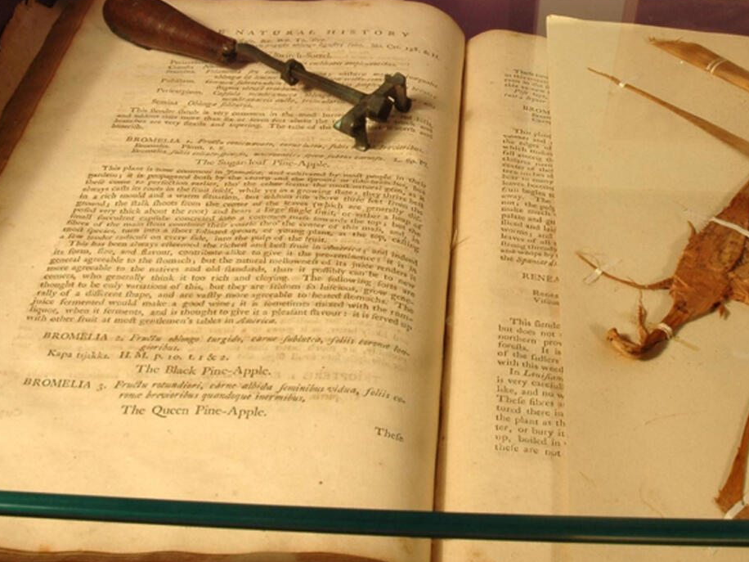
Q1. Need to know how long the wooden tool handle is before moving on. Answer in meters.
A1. 0.085 metres

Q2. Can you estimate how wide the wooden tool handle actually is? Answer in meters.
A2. 0.026 metres

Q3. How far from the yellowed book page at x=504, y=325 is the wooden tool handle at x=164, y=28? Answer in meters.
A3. 0.280 metres

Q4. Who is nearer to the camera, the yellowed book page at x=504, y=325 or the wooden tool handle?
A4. The yellowed book page

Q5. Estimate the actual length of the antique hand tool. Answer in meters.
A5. 0.190 metres

